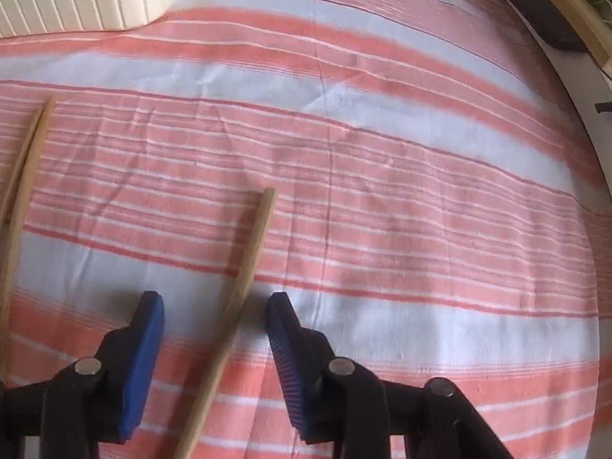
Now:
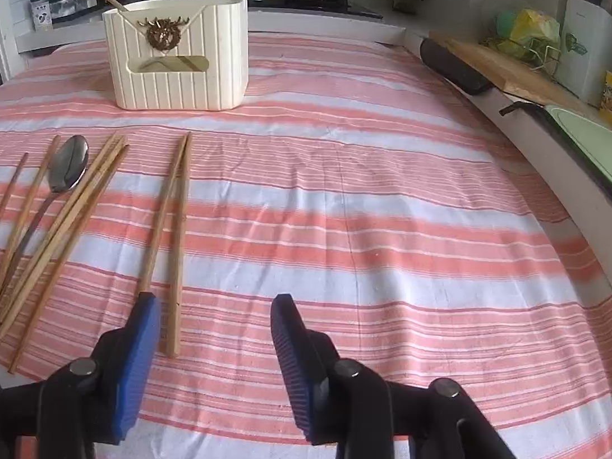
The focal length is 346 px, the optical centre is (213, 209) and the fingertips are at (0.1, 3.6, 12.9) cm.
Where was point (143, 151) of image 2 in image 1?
out of view
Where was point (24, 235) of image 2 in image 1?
out of view
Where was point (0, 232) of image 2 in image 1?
out of view
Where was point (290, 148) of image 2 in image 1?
[232, 140]
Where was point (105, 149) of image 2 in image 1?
out of view
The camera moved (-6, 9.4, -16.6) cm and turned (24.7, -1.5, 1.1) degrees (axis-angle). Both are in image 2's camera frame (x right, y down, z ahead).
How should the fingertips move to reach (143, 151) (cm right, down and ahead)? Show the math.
Match in image 1: out of view, so can't triangulate
Estimated depth ~ 32.4 cm
Right of the camera ~ -6.7 cm
Down from the camera ~ -5.6 cm
From the fingertips = (right, down, depth) - fingertips = (-6.7, -5.6, 32.4) - (0.1, 3.6, 12.9) = (-6.8, -9.2, 19.5) cm
Between the fingers? no
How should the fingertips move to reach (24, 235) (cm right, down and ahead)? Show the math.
Match in image 1: out of view, so can't triangulate
Estimated depth ~ 24.2 cm
Right of the camera ~ -14.9 cm
Down from the camera ~ 2.0 cm
From the fingertips = (right, down, depth) - fingertips = (-14.9, 2.0, 24.2) - (0.1, 3.6, 12.9) = (-15.0, -1.6, 11.3) cm
Between the fingers? no
